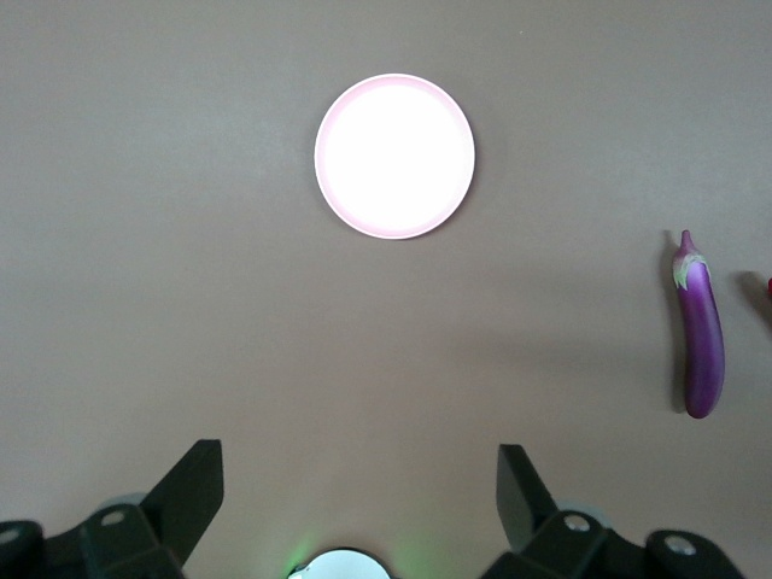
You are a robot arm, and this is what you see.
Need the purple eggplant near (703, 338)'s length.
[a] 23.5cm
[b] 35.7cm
[a]
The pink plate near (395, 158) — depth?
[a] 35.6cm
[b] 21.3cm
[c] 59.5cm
[c]
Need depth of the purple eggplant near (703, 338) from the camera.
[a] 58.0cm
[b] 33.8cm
[a]
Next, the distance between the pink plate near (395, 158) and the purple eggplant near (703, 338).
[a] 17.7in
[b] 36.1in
[a]
